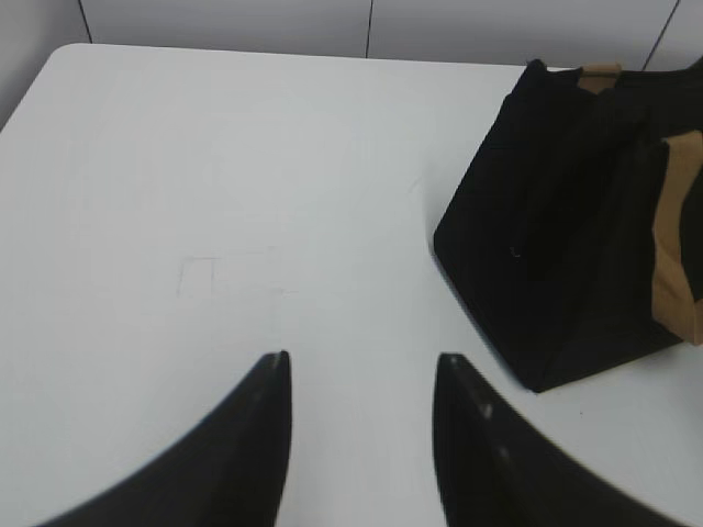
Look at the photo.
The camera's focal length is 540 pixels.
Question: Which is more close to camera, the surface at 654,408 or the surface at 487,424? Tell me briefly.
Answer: Going with the surface at 487,424.

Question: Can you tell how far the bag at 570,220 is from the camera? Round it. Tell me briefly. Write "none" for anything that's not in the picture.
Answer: Depth: 12 in.

